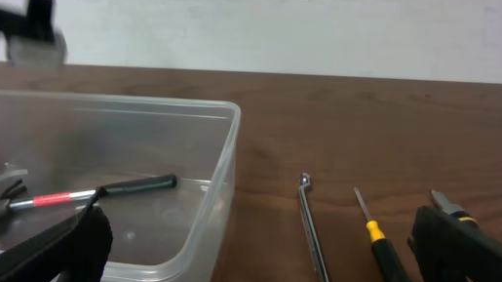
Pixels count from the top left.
**Question:** Pushed sideways the short way to the frame's border, which border does the fat black-and-yellow screwdriver at <399, 277> hit, left or right?
**Answer:** right

**Question:** To get farther from the fat black-and-yellow screwdriver at <399, 277>, which way should the gripper slide sideways in the camera's view, left or right?
**Answer:** left

